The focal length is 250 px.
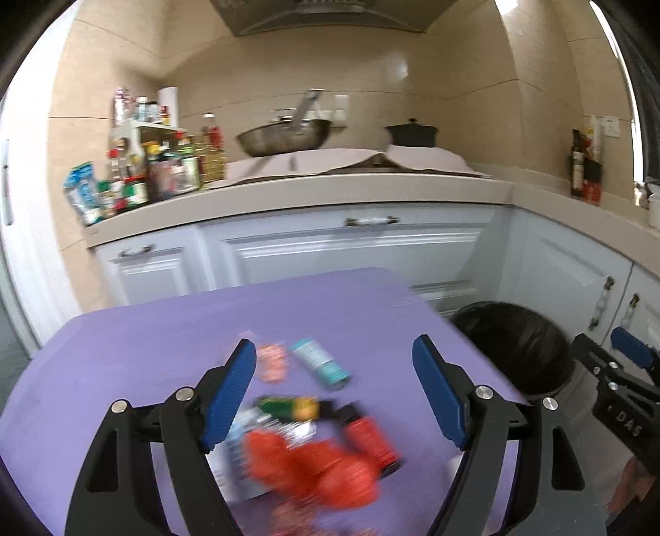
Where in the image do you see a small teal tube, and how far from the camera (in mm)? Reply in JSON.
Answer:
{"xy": [320, 363], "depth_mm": 249}

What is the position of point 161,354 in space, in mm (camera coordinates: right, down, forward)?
(-234, 105, 272)

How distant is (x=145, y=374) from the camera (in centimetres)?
23.5

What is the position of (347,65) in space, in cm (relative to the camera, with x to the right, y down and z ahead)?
(6.0, -90.0, 79.5)

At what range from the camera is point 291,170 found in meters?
0.588

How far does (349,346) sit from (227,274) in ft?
1.344

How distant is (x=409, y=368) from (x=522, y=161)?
2.460 ft

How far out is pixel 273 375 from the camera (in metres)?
0.244

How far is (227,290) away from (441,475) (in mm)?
422

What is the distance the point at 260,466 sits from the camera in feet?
0.408

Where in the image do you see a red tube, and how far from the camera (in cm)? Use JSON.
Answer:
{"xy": [371, 436], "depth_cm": 16.1}

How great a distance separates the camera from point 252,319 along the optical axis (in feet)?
1.131

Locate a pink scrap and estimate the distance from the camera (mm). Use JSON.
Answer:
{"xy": [272, 361], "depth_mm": 259}

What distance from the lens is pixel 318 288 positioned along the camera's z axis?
0.419 metres

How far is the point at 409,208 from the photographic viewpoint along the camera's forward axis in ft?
1.754

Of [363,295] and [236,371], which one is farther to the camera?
[363,295]

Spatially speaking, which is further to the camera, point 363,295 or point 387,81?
point 387,81

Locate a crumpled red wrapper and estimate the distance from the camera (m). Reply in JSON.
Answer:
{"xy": [313, 466], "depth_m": 0.126}

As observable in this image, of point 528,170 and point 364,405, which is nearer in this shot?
point 364,405

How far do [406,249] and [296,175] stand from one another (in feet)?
1.007

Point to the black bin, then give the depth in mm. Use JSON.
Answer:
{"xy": [511, 342], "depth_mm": 439}

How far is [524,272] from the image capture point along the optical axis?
0.541 meters
